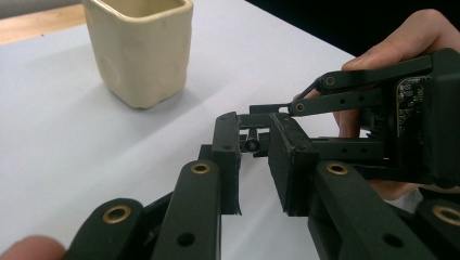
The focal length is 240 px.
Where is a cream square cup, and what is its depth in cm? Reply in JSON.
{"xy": [139, 29], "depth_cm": 19.3}
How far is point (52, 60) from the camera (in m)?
0.292
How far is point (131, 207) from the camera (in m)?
0.061
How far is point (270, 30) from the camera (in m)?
0.461
